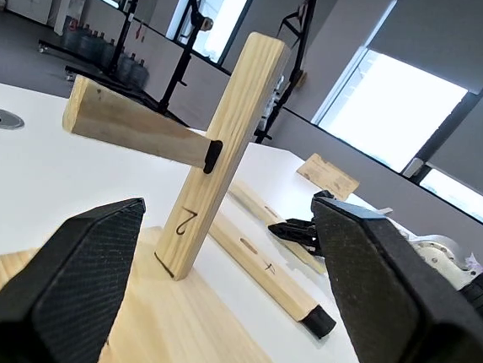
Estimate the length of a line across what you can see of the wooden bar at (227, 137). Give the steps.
Actual size ~ 21.3 cm
Opposite edges: (168, 272), (272, 38)
Apparent size = sqrt((272 - 168)**2 + (272 - 38)**2) = 256 px
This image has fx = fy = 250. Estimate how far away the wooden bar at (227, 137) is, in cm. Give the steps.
Distance from the camera = focal length * actual size / apparent size = 250 * 21.3 / 256 = 20.8 cm
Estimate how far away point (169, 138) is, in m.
0.160
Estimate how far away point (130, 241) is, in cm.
8.3
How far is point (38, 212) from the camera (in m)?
0.242
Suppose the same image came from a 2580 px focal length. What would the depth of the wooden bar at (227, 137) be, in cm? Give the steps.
Distance from the camera = focal length * actual size / apparent size = 2580 * 21.3 / 256 = 214.7 cm
